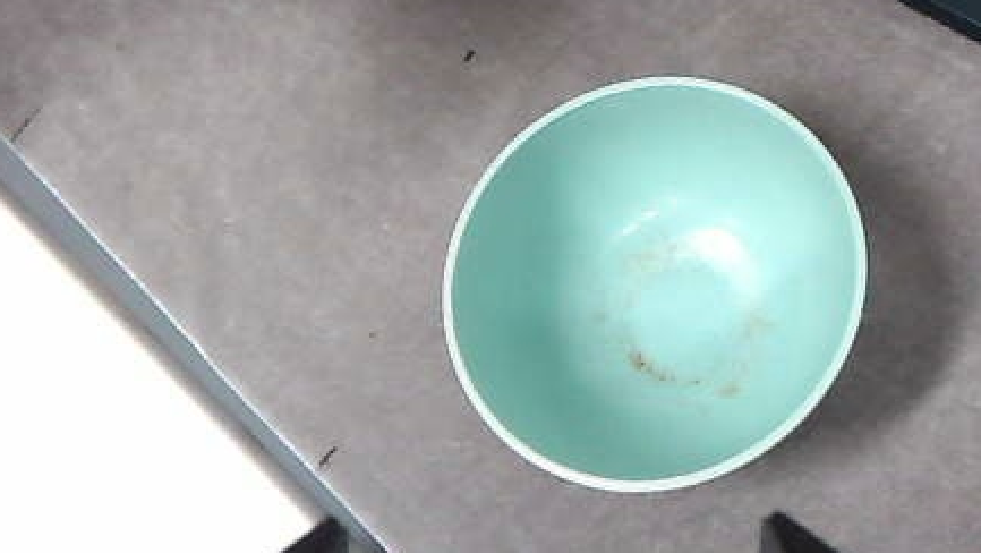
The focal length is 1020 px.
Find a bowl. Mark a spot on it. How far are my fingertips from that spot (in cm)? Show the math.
Where the fingertips would meet: at (558, 550), depth ≈ 12.3 cm
Bowl: at (655, 275), depth ≈ 34.2 cm
Ahead = object depth − fingertip depth = 34.2 − 12.3 = 21.9 cm
Right of the fingertips ≈ 3.4 cm
Down from the fingertips ≈ -4.0 cm
Distance = √(ahead² + right² + down²) = √(21.9² + 3.4² + (-4.0)²) = 22.5 cm
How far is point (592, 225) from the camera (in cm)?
34.0
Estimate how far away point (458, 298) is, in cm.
31.4
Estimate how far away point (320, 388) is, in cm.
37.1
